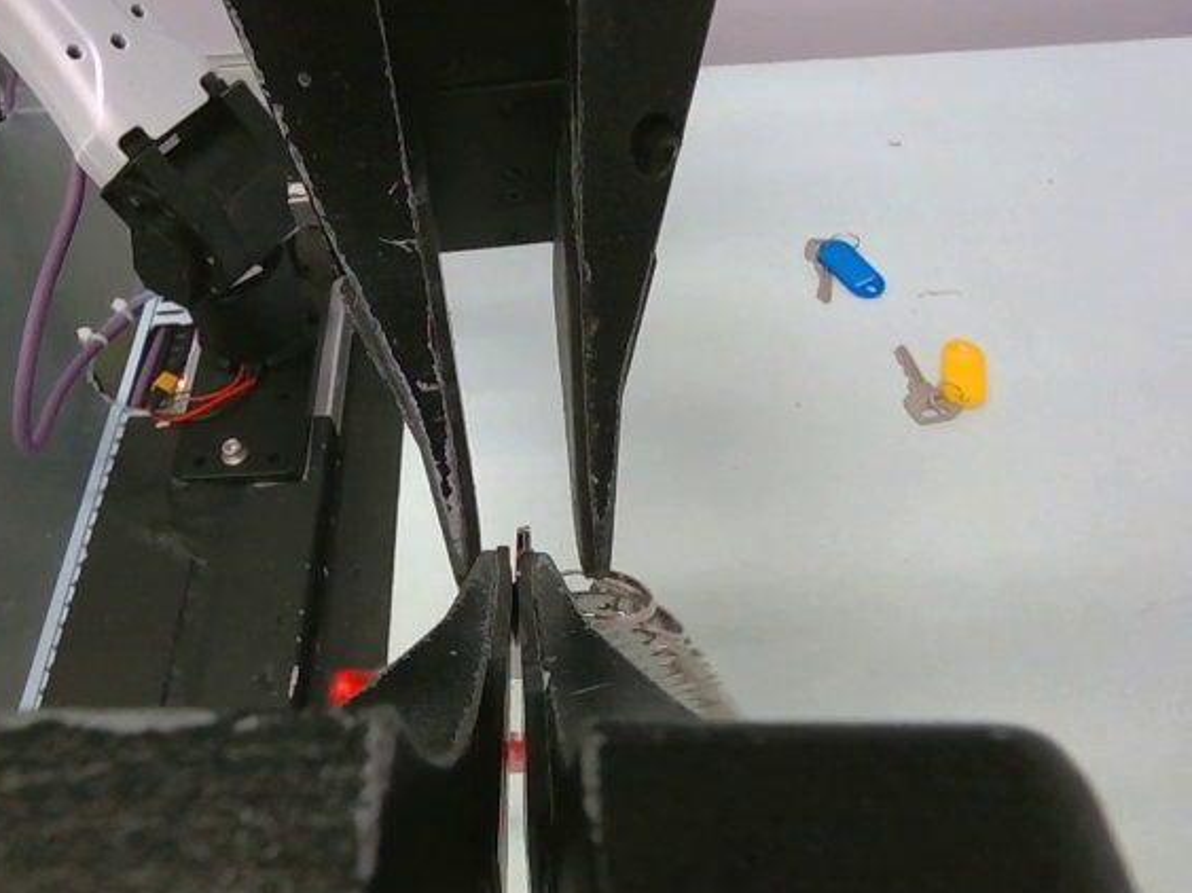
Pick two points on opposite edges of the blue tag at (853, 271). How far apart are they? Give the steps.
Physical size ≈ 4.7 cm
Opposite edges: (824, 242), (878, 296)
Apparent size = √((878 − 824)² + (296 − 242)²) = 76 px
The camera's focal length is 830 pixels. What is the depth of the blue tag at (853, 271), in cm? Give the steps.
Depth = focal length × physical size ÷ apparent size = 830 × 4.7 ÷ 76 = 51.3 cm
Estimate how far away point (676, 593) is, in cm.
39.1
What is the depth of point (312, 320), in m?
0.479
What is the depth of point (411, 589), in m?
0.400
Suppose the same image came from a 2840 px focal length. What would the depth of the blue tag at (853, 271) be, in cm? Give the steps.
Depth = focal length × physical size ÷ apparent size = 2840 × 4.7 ÷ 76 = 175.6 cm
